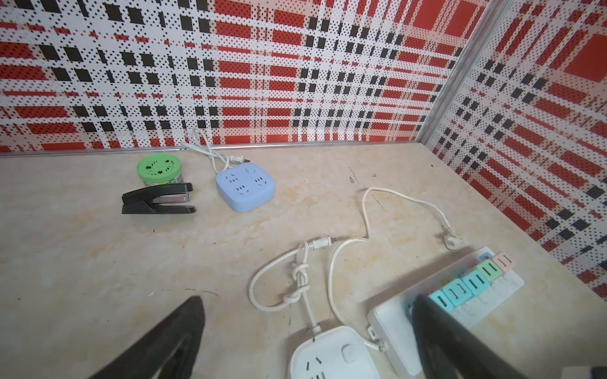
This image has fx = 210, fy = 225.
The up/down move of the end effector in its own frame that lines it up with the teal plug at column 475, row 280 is 16.1 cm down.
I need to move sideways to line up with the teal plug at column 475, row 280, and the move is 24.2 cm to the right.
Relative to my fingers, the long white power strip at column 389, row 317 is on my right.
